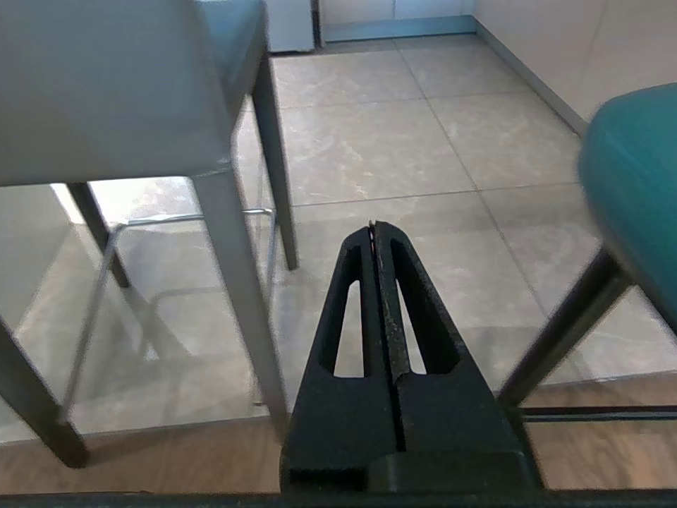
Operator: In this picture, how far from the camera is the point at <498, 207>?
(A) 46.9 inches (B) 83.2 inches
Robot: (A) 46.9 inches
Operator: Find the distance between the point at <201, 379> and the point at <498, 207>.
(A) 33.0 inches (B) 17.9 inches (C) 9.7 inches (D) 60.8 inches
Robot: (A) 33.0 inches
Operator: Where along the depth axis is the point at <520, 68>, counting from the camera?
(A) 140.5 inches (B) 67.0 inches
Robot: (B) 67.0 inches
